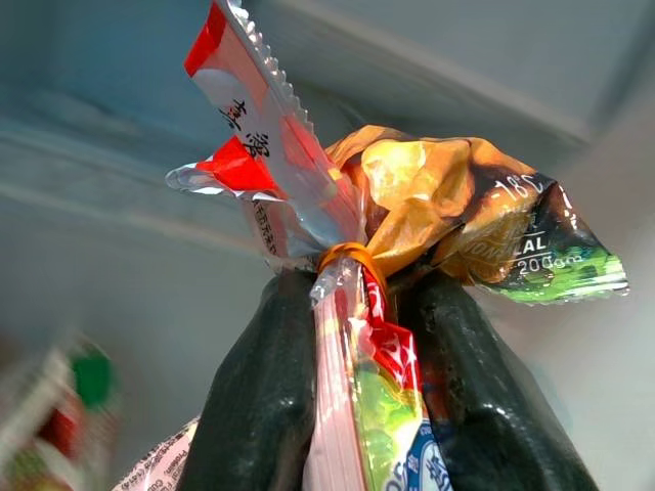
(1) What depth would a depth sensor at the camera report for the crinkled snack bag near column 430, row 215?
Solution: About 7.8 cm.
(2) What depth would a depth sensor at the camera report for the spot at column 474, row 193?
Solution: About 8.3 cm.
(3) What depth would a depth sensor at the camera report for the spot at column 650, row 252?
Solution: About 17.5 cm.
